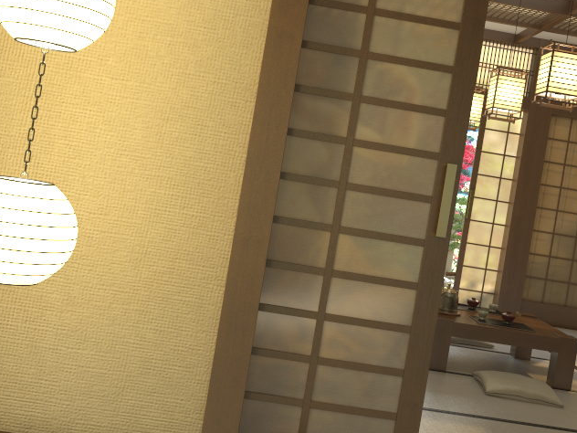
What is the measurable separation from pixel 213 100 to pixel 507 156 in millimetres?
6122

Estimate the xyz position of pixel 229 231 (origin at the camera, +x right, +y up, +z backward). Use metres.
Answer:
(-0.23, -0.06, -3.17)

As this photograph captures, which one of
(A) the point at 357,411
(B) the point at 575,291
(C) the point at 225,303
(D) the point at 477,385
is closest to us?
(C) the point at 225,303

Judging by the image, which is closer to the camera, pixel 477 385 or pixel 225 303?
pixel 225 303

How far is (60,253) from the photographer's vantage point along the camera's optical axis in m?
2.42

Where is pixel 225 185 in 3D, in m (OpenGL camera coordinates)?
(-0.25, 0.12, -3.16)

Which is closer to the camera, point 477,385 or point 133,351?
point 133,351

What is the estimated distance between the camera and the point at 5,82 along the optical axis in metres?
3.12

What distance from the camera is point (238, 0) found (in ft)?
10.2

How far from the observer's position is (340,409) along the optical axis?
334 cm

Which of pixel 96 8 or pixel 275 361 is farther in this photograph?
pixel 275 361

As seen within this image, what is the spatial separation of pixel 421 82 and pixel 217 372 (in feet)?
4.62

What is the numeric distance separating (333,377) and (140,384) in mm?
771

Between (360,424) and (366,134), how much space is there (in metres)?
1.19

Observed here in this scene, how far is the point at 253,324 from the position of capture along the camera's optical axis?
3.14 meters

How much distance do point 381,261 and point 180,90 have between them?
106cm

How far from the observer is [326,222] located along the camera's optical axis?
3305 millimetres

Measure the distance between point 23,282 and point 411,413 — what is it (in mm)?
1693

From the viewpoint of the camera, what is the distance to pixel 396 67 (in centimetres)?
328

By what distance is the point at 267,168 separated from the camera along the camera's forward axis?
3108 mm

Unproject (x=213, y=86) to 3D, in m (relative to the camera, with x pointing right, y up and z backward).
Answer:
(-0.29, 0.51, -3.14)

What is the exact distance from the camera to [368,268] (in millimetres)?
3317

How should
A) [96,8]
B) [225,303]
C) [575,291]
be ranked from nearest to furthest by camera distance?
[96,8]
[225,303]
[575,291]
